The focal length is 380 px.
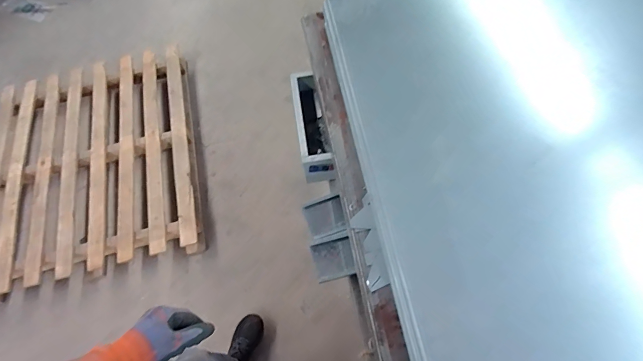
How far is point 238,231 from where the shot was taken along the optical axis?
5.806 feet

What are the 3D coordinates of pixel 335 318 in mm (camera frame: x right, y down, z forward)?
(58, 567, 1540)

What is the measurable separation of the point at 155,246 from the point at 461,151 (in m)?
1.367

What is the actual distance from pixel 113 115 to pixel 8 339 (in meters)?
1.192

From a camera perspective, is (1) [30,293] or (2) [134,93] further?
(2) [134,93]

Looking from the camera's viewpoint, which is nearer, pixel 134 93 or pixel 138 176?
pixel 138 176

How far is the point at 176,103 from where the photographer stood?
2.069 m

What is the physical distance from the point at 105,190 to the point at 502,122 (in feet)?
6.032

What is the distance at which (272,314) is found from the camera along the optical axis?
1.583m

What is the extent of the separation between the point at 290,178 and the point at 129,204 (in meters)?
0.777

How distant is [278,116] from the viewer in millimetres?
2097

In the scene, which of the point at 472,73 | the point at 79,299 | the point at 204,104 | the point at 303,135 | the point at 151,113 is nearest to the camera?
the point at 472,73

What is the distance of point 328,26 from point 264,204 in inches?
41.04

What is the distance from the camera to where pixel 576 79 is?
2.766ft

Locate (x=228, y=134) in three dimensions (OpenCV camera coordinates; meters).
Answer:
(-0.515, -0.253, 2.078)

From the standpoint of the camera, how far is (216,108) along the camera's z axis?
2.274 meters

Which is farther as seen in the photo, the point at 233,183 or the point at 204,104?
the point at 204,104

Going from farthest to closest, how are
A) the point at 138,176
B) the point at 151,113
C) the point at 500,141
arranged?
the point at 151,113
the point at 138,176
the point at 500,141

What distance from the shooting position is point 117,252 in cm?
166.4

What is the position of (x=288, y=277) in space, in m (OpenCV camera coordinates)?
(-0.145, 0.427, 1.640)

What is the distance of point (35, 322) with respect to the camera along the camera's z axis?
5.286 ft

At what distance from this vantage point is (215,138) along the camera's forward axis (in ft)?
6.712
